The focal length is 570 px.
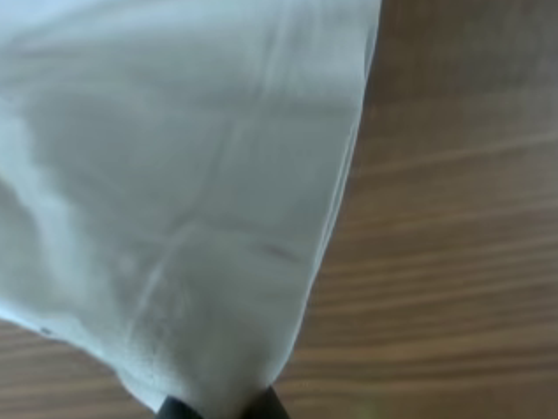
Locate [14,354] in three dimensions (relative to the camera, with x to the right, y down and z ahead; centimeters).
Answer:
(-14.5, 7.9, 30.5)

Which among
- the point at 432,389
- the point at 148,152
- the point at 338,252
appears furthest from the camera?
the point at 432,389

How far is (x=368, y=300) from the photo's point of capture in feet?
0.900

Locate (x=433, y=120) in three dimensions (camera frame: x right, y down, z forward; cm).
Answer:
(5.7, -3.3, 21.7)

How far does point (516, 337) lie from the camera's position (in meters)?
0.287

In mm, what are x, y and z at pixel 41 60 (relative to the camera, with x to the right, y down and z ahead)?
(-89, -56, 205)

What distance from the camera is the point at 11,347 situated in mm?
301

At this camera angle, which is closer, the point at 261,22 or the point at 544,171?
the point at 261,22

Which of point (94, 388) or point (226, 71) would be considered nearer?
point (226, 71)

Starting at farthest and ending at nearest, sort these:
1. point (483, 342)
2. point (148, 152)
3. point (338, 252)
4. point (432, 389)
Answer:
point (432, 389) > point (483, 342) > point (338, 252) > point (148, 152)

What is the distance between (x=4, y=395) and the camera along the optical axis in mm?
327

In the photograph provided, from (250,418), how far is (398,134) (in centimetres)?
16.4

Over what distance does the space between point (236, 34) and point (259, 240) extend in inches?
3.57

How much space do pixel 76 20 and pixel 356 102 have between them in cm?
10.6

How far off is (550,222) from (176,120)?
0.520ft

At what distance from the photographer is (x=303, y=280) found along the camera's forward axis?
265mm

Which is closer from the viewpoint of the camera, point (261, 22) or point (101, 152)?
point (261, 22)

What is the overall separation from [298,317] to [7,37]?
0.578 feet

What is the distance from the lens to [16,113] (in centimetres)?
21.7

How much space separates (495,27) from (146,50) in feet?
0.397

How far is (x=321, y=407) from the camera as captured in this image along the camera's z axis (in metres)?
0.326

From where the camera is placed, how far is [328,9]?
19.1 centimetres

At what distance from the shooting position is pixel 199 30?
0.197 meters
